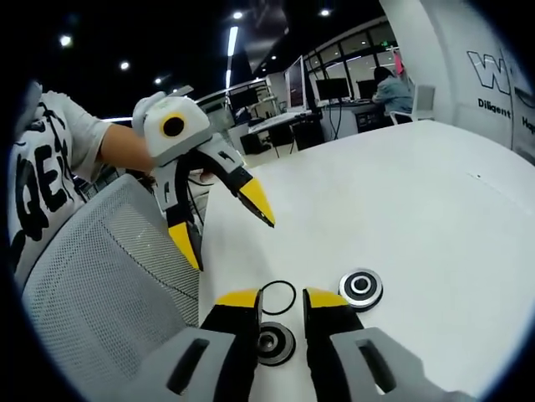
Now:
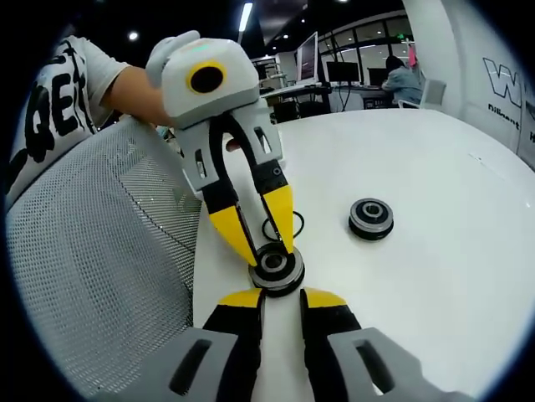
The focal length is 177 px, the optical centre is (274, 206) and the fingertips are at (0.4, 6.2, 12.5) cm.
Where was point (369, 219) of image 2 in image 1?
[358, 295]
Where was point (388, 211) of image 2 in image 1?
[376, 281]
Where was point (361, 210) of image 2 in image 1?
[350, 286]
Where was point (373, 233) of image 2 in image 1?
[362, 308]
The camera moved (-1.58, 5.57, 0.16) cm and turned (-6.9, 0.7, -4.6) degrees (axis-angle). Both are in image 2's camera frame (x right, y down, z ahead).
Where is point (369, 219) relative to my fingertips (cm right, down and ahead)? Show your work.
In image 1: (358, 295)
Lens distortion: too large to triangulate
Depth: about 13.6 cm
Right of the camera: about 8.1 cm
Down from the camera: about 1.1 cm
From the fingertips = (right, down, depth) - fingertips = (8.1, 1.1, 13.6) - (0.4, 6.2, 12.5) = (7.7, -5.1, 1.1) cm
Between the fingers? no
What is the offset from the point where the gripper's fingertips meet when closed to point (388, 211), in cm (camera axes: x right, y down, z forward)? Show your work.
In image 1: (376, 281)
Lens distortion: too large to triangulate
Depth: about 13.7 cm
Right of the camera: about 10.3 cm
Down from the camera: about 0.5 cm
From the fingertips = (right, down, depth) - fingertips = (10.3, 0.5, 13.7) - (0.4, 6.2, 12.5) = (9.9, -5.7, 1.2) cm
Between the fingers? no
